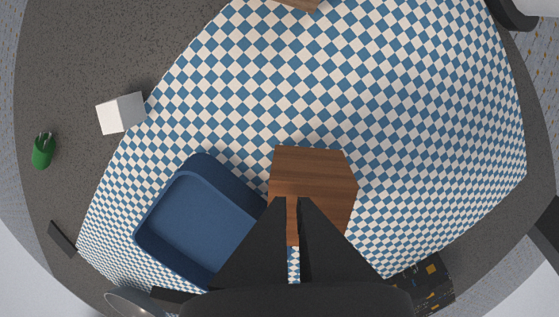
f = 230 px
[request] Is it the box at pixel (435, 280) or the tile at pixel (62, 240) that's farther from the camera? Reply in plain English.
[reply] Of the box at pixel (435, 280) and the tile at pixel (62, 240), the more remote from the camera is the tile.
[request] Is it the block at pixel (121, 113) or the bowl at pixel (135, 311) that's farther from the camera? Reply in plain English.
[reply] Of the block at pixel (121, 113) and the bowl at pixel (135, 311), the more remote from the camera is the bowl.
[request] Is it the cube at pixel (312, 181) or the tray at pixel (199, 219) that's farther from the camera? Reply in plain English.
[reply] Of the cube at pixel (312, 181) and the tray at pixel (199, 219), the more remote from the camera is the tray.
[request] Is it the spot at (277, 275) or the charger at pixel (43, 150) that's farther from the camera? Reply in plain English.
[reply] Of the spot at (277, 275) and the charger at pixel (43, 150), the more remote from the camera is the charger at pixel (43, 150).
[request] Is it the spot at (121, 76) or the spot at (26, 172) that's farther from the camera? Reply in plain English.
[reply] Of the spot at (121, 76) and the spot at (26, 172), the more remote from the camera is the spot at (26, 172).
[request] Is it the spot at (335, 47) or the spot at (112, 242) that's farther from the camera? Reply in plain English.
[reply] Of the spot at (335, 47) and the spot at (112, 242), the more remote from the camera is the spot at (112, 242).
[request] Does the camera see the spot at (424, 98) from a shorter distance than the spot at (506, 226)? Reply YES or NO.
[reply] YES
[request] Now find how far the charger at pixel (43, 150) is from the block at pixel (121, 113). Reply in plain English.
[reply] Taking depth into account, the block at pixel (121, 113) and the charger at pixel (43, 150) are 17.7 cm apart.
